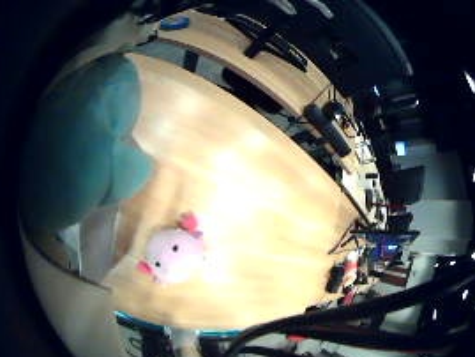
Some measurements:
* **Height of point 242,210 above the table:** 0 cm
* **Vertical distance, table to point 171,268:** 9 cm
